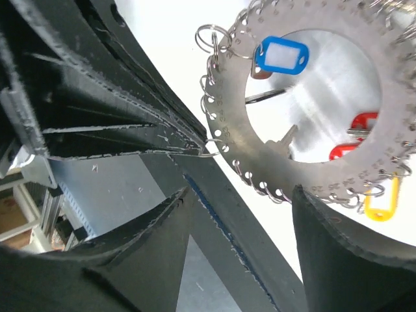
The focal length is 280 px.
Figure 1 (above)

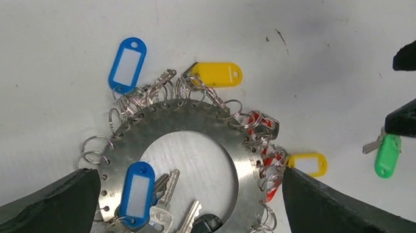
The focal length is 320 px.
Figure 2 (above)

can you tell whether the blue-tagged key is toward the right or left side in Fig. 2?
left
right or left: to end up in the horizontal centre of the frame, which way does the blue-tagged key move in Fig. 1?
left
